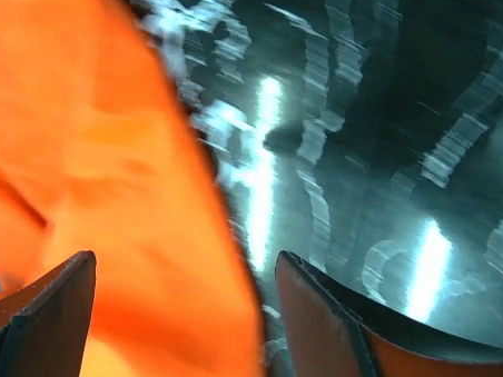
Operator: Relative to the gripper, how far over to the left or right is the orange cloth @ (75, 155) (centimetres)? Round it.
Robot: 6 cm left, roughly.
Operator: Determine if the end effector, advanced 20 cm along its pointing direction, would still be short of the orange cloth @ (75, 155). Return a boolean.
Robot: false
